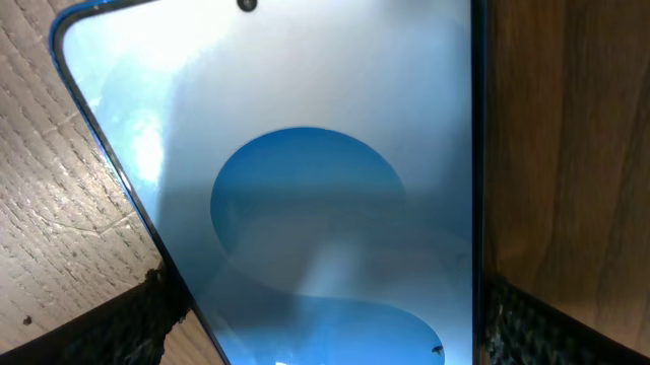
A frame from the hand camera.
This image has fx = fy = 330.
[request] you're the gripper. is the phone at (282, 112) less than 4 centimetres from your fingertips? Reply YES or NO.
[reply] NO
